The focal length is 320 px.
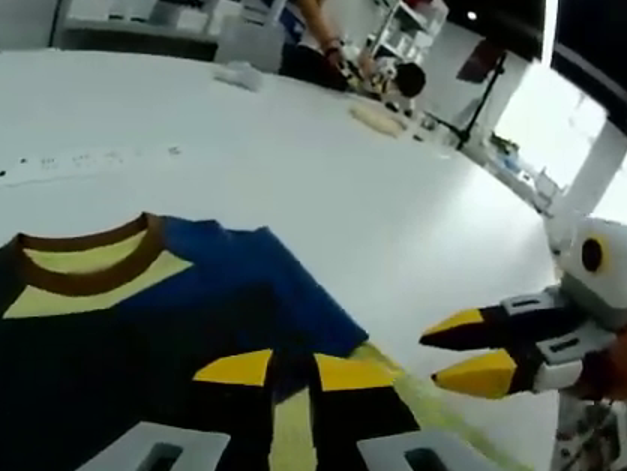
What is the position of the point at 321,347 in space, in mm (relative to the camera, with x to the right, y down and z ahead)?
(7, 85, 232)

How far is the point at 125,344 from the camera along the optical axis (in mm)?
166

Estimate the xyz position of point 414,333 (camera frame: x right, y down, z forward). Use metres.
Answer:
(0.103, 0.100, 0.302)

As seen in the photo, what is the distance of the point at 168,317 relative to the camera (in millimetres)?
198

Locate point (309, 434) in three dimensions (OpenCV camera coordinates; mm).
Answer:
(-1, 129, 178)

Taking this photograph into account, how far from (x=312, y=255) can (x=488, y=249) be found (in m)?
0.445

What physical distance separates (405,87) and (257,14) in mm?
1250

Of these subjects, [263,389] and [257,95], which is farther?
[257,95]

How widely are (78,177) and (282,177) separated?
27.2cm

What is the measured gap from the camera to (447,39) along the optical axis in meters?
4.454

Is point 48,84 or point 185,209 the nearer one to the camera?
point 185,209

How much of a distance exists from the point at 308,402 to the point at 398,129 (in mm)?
1138

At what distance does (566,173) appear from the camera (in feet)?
13.338

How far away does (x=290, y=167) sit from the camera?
482 mm

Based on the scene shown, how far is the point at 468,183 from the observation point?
1.029 meters

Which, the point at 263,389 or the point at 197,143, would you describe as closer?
the point at 263,389

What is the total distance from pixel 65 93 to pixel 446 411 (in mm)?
665

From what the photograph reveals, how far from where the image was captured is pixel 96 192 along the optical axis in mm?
256

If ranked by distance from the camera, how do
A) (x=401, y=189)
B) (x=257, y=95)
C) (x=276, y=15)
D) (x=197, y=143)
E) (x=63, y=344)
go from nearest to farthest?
(x=63, y=344)
(x=197, y=143)
(x=401, y=189)
(x=257, y=95)
(x=276, y=15)

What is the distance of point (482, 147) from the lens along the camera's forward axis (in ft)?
9.287

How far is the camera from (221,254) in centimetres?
26.7

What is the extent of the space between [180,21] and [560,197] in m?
5.750

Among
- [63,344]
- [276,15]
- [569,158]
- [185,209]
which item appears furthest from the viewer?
[569,158]
